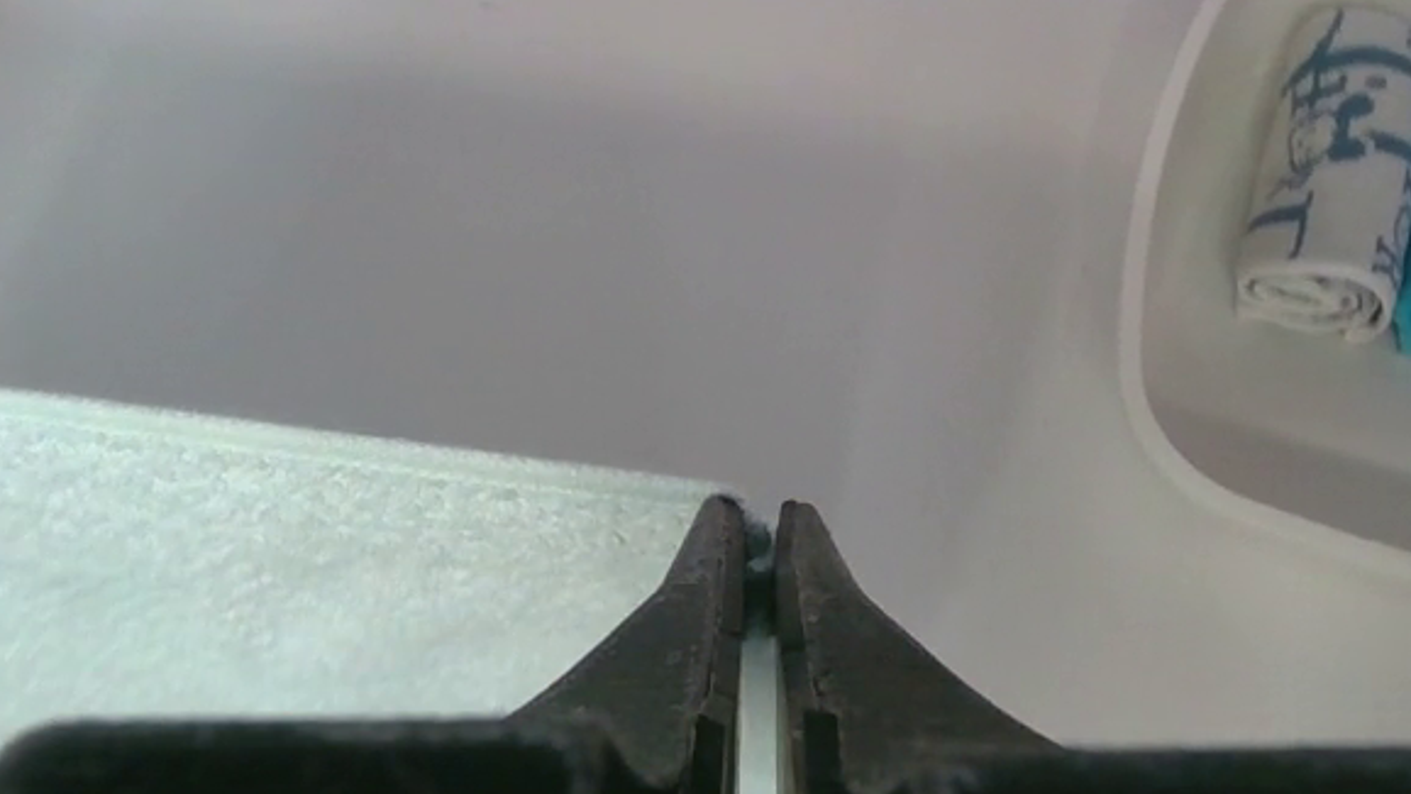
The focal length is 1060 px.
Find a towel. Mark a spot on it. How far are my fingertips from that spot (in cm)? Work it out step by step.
Where the fingertips would meet: pixel (763, 518), depth ≈ 14.9 cm
Towel: pixel (1338, 179), depth ≈ 43.0 cm
Forward = object depth - fingertip depth = 43.0 - 14.9 = 28.1 cm
Right of the fingertips ≈ 23.4 cm
Down from the fingertips ≈ -10.7 cm
Total distance = sqrt(forward^2 + right^2 + down^2) = sqrt(28.1^2 + 23.4^2 + (-10.7)^2) = 38.1 cm
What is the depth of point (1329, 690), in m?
0.42
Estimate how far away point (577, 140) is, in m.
0.54
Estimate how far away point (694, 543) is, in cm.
12.3
